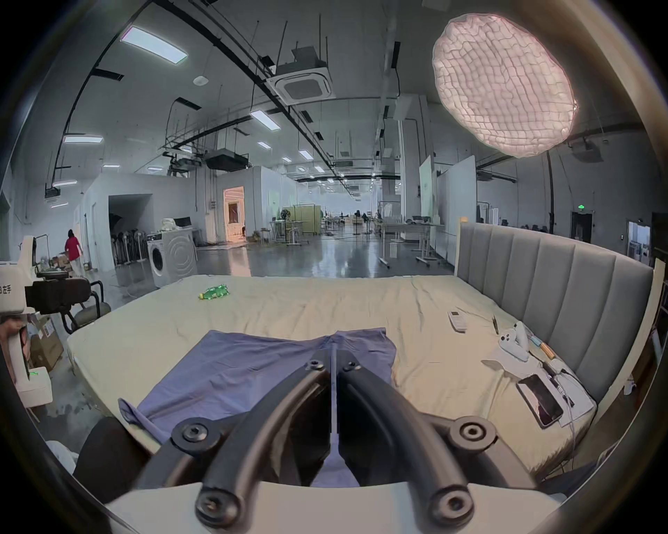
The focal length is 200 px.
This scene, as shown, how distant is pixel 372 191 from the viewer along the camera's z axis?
22.774 feet

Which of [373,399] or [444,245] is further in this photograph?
[444,245]

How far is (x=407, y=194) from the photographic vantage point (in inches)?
216.90

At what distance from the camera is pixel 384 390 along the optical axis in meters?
0.07

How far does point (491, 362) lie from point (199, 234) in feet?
27.67

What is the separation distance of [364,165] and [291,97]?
4.86 m

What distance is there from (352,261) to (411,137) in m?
4.62

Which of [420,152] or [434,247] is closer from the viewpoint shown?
[434,247]

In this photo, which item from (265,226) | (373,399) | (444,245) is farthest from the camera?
(265,226)

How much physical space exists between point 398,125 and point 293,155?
424.0 centimetres

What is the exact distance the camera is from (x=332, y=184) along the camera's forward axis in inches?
278.81

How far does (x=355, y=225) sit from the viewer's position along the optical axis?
6.93 m

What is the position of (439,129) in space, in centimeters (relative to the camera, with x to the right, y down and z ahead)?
(371.9, -485.2, 519.8)

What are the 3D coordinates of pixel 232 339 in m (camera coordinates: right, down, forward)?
(-0.331, 0.235, 0.560)

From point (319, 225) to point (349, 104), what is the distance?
4.54 metres

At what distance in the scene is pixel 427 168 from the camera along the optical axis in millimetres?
3586

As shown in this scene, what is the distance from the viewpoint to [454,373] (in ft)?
1.30

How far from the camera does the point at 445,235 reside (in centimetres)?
342.7

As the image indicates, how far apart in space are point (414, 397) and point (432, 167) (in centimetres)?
426.6

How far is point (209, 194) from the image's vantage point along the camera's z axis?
6.48 m

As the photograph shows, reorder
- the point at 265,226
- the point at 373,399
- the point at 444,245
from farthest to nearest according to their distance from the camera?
1. the point at 265,226
2. the point at 444,245
3. the point at 373,399

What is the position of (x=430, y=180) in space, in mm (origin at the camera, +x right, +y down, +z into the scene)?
(1989, -1797, 3543)

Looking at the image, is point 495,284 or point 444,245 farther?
point 444,245
